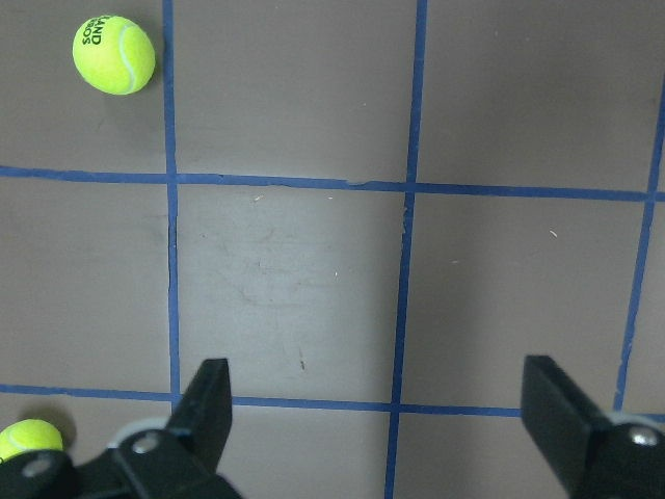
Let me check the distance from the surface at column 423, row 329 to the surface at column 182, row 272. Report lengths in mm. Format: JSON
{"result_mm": 258}
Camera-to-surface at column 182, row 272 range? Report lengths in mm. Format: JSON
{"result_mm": 503}
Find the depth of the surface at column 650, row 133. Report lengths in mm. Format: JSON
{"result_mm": 471}
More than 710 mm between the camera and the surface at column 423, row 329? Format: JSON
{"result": false}
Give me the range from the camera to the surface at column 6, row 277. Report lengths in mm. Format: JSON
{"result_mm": 507}
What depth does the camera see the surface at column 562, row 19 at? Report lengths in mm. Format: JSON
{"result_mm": 453}
